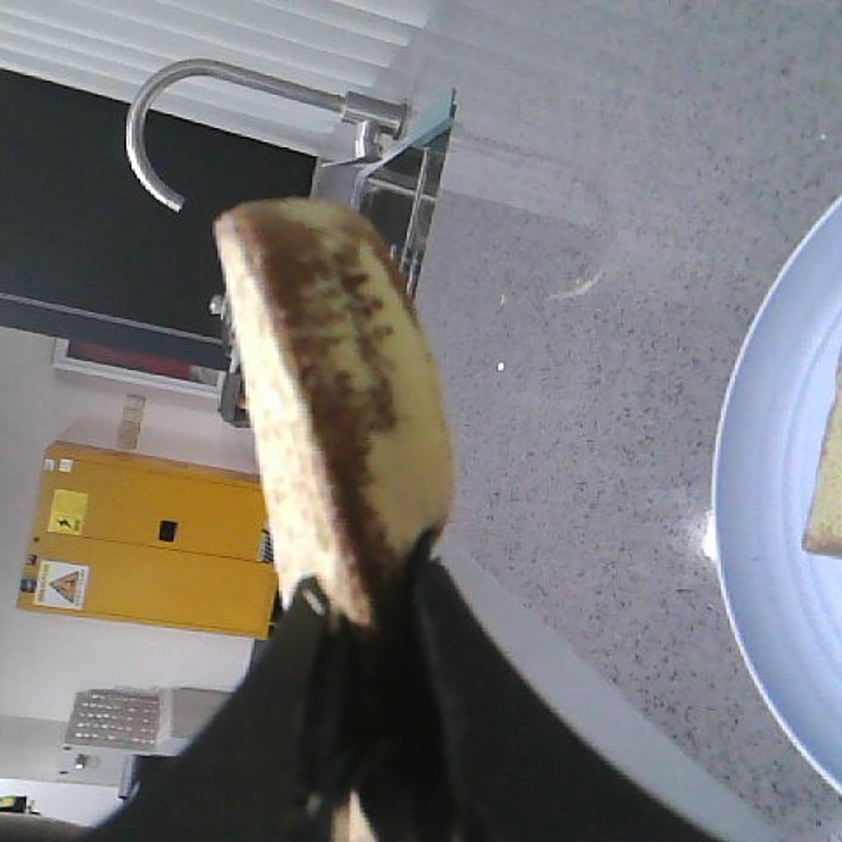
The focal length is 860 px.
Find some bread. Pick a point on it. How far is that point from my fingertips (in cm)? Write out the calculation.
Where the fingertips would meet: at (381, 637), depth: about 11.7 cm
Bread: at (335, 355), depth: about 10.1 cm
Forward = object depth - fingertip depth = 10.1 - 11.7 = -1.6 cm
Right of the fingertips: about -0.6 cm
Down from the fingertips: about -3.7 cm
Straight-line distance = sqrt(forward^2 + right^2 + down^2) = sqrt((-1.6)^2 + (-0.6)^2 + (-3.7)^2) = 4.1 cm
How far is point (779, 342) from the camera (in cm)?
35.1
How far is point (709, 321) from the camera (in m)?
0.438
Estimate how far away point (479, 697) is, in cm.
8.0
